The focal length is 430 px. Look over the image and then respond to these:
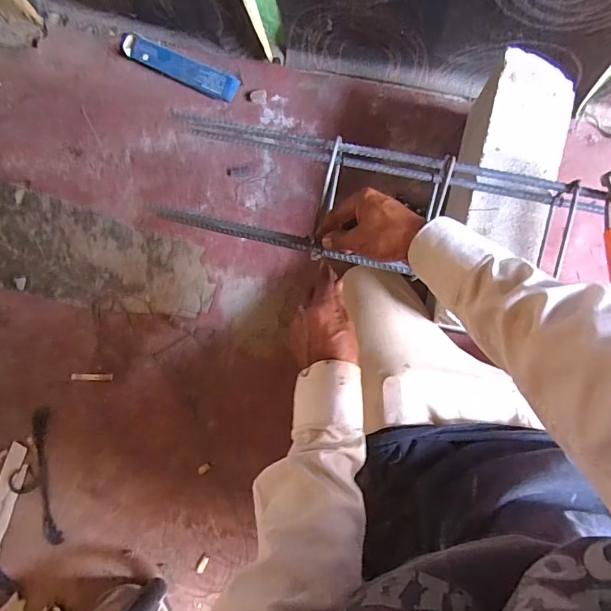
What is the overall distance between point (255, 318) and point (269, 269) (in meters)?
0.096

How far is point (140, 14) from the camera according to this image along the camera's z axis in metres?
0.800

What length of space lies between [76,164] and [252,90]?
15.16 inches

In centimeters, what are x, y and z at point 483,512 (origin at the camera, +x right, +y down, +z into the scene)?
(16.1, 18.7, 38.6)

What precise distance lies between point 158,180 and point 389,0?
0.505 m

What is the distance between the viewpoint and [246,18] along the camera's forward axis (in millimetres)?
705

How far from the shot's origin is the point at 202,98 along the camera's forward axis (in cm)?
81.9

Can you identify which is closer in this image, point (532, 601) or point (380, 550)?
point (532, 601)

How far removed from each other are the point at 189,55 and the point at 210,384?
63.1 cm

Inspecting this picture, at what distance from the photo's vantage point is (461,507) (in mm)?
403

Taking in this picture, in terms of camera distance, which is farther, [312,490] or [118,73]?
[118,73]

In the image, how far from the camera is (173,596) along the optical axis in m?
0.788

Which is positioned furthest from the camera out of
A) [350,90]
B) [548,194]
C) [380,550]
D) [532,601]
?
[350,90]

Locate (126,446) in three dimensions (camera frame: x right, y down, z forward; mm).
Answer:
(-351, 276, 836)

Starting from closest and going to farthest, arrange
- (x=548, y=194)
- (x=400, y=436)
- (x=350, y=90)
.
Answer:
(x=400, y=436)
(x=548, y=194)
(x=350, y=90)

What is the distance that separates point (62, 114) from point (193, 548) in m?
0.886

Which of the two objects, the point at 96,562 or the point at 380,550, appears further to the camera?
the point at 96,562

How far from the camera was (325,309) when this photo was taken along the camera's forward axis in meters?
0.461

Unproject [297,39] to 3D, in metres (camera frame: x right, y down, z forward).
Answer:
(-0.014, -0.478, 0.768)

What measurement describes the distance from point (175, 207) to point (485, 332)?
0.649 meters

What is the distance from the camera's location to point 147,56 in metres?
0.827

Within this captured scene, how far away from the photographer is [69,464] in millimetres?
843

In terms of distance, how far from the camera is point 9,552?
0.841 meters
